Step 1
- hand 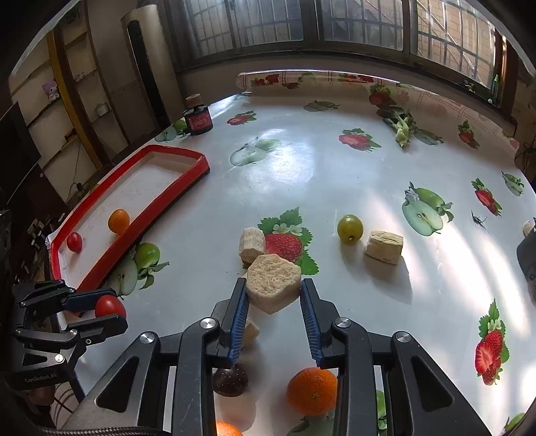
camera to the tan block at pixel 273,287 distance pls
10.3 centimeters.
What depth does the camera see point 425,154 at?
28.1 centimeters.
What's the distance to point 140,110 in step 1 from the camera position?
148.9 centimeters.
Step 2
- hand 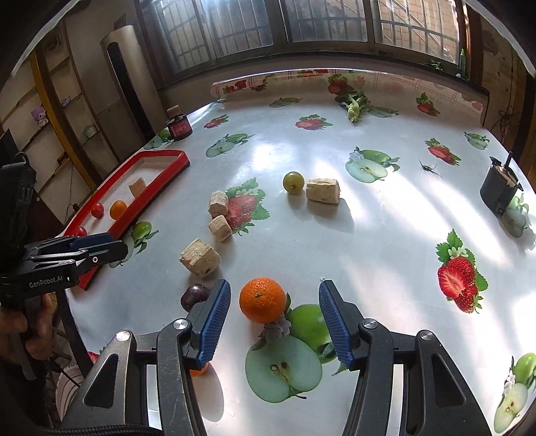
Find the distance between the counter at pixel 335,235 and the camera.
20.1 centimeters.
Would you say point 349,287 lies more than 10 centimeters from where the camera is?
Yes.
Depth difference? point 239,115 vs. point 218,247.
26.6 centimeters.
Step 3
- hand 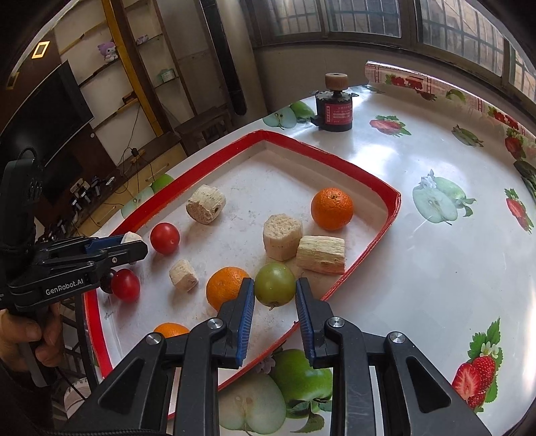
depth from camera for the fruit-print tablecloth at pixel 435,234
15.4 centimeters.
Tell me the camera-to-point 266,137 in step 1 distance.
34.8 centimeters.
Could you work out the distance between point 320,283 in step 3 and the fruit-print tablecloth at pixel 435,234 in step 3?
12.6 centimeters.
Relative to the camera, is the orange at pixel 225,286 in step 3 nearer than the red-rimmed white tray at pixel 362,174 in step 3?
Yes.
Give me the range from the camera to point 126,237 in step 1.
20.6 centimeters.
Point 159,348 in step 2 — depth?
5.9 centimeters.
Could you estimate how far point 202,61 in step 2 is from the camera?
134.5 centimeters.
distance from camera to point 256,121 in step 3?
29.6 centimeters.
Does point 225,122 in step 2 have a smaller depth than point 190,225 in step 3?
No.
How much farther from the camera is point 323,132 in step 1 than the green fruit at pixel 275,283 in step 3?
22.6 centimeters.
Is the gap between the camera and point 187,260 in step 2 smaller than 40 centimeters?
Yes.
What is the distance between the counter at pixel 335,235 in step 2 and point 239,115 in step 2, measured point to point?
44.7 centimeters.
